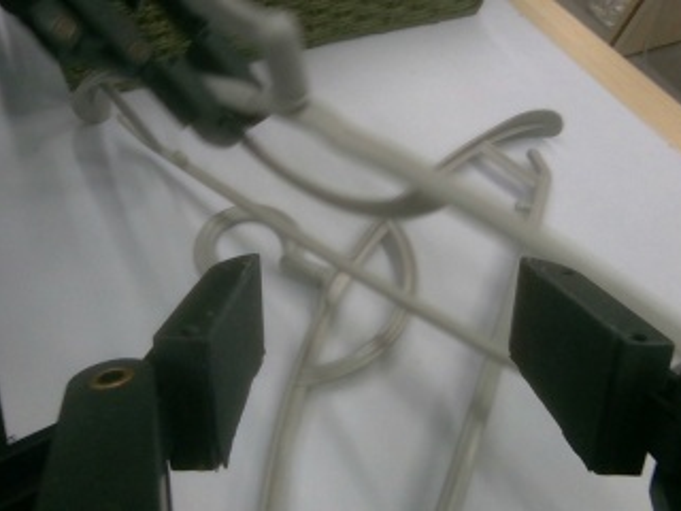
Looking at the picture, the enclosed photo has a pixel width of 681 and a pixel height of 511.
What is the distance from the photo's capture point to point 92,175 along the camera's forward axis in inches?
11.85

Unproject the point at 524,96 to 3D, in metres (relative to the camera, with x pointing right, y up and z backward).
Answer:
(0.162, 0.139, -0.402)

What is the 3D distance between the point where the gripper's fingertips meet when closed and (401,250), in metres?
0.187

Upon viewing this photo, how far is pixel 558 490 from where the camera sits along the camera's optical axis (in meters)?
0.232

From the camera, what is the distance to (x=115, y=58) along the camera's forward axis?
17.1 cm

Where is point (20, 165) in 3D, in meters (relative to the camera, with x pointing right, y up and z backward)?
(-0.207, 0.058, -0.299)

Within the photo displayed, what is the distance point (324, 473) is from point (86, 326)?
0.148 metres

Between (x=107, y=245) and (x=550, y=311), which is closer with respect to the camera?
(x=550, y=311)

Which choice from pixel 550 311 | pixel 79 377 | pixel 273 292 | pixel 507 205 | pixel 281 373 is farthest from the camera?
pixel 507 205

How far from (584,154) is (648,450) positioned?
0.352m

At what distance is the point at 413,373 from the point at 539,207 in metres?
0.159

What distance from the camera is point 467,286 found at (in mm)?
291

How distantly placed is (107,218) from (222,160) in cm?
8.3

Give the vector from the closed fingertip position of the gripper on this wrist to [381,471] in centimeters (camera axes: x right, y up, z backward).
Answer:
(1.0, -10.1, -11.6)

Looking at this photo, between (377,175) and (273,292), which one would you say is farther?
(377,175)

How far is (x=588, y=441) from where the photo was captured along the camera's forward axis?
0.075 meters

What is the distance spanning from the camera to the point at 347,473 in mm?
226

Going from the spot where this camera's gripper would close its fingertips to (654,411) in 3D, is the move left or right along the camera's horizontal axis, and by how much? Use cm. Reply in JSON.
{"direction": "right", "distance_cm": 3.8}

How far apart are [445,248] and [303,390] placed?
5.22 inches

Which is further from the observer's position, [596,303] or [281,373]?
[281,373]

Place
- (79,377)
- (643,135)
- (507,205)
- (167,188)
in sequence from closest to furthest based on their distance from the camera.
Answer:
(79,377) → (167,188) → (507,205) → (643,135)

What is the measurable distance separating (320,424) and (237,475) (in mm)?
46

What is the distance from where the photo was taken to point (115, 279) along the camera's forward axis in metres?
0.265

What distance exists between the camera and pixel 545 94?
407 millimetres

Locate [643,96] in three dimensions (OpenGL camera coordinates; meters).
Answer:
(0.303, 0.158, -0.454)

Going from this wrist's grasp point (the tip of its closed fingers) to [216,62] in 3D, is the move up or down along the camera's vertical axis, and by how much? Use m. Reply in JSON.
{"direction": "up", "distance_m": 0.082}

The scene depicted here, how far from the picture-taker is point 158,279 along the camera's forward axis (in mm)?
268
